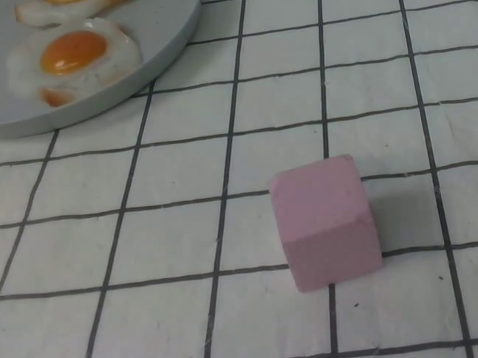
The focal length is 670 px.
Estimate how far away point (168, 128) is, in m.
0.34
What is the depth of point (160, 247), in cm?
29.0
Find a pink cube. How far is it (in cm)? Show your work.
Location: (318, 194)
Edge pixels: (308, 164), (342, 281)
Apparent size = sqrt((342 - 308)^2 + (281 - 164)^2) = 122 px
True size: about 4.7 cm
Depth = focal length * true size / apparent size = 670 * 4.7 / 122 = 25.8 cm
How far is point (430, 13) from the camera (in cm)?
37.2
